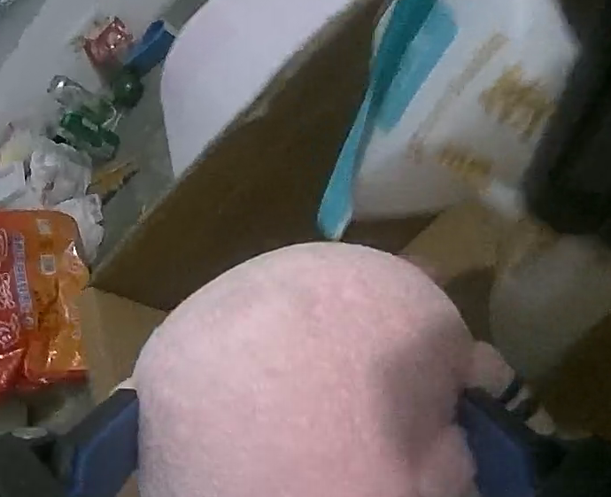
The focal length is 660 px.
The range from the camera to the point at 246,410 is 0.12 meters.
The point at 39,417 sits 1.31 meters from the camera.
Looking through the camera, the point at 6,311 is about 1.21 meters away.
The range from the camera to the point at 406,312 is 0.13 meters.
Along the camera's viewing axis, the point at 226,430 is 0.12 meters out.
